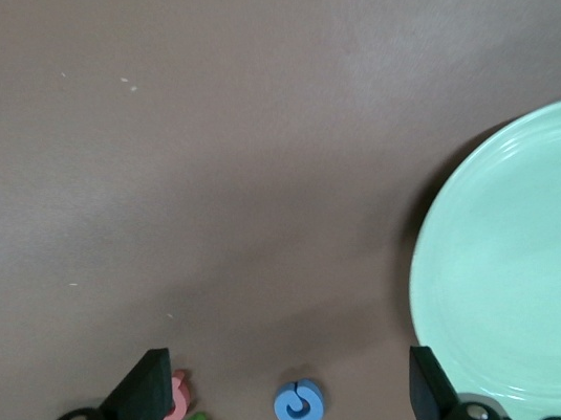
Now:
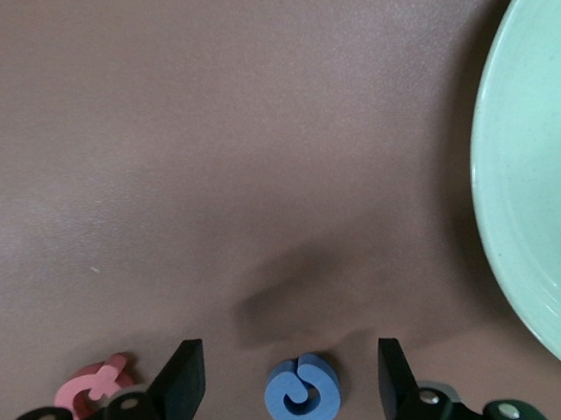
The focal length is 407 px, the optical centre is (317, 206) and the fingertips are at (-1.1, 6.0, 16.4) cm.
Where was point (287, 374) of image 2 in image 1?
[289, 391]
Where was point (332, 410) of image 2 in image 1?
[318, 416]
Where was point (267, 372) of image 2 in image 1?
[276, 390]
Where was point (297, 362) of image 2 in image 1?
[296, 384]
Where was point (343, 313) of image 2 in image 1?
[327, 353]
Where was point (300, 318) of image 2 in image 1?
[300, 355]
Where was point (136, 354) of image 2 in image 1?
[191, 371]
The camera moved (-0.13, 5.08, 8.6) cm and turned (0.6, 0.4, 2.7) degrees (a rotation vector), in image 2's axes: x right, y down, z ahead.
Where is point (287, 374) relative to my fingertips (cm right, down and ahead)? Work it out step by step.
Same point in image 1: (289, 391)
Lens distortion: small, but there's too little parallax to triangulate reliably
Depth ≈ 16.7 cm
Right of the camera = (x − centre x) × depth ÷ focal length = (287 − 317) × 16.7 ÷ 407 = -1.2 cm
Down from the camera = (y − centre y) × depth ÷ focal length = (374 − 206) × 16.7 ÷ 407 = 6.9 cm
Offset = (right, down, depth) − fingertips = (-1.2, 6.9, 16.7) − (-1.1, 6.0, 16.4) = (-0.1, 0.9, 0.3) cm
If I closed now, would that point be between the fingertips? yes
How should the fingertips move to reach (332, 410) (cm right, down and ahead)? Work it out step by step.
Same point in image 1: (318, 416)
Lens distortion: small, but there's too little parallax to triangulate reliably
Depth ≈ 16.9 cm
Right of the camera = (x − centre x) × depth ÷ focal length = (332 − 317) × 16.9 ÷ 407 = 0.6 cm
Down from the camera = (y − centre y) × depth ÷ focal length = (410 − 206) × 16.9 ÷ 407 = 8.5 cm
Offset = (right, down, depth) − fingertips = (0.6, 8.5, 16.9) − (-1.1, 6.0, 16.4) = (1.7, 2.5, 0.5) cm
If I closed now, would that point be between the fingertips? no
